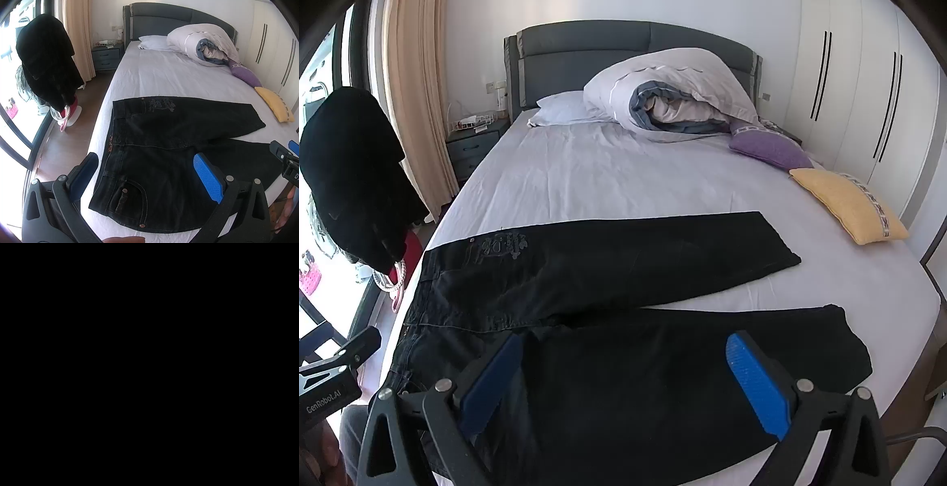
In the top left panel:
The white pillow @ (153, 42) appears at a camera distance of 115.3 cm.
From where the picture was taken, point (190, 127) is about 36.2 cm away.
From the lens, the rolled duvet @ (203, 43) is about 70.9 cm away.
